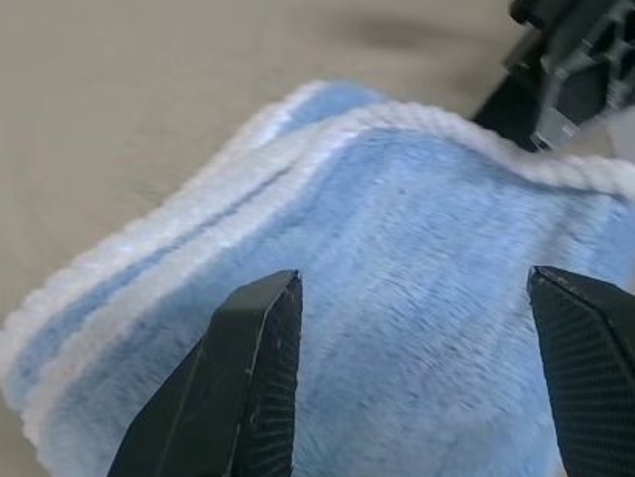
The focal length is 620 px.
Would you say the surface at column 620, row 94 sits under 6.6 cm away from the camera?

No.

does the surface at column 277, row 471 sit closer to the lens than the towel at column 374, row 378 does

Yes.

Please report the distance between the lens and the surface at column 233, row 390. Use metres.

0.07 m.

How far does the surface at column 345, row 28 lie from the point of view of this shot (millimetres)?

295 mm.

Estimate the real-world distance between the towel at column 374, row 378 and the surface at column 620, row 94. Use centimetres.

10 cm.

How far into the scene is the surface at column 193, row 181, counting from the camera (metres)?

0.21 m.

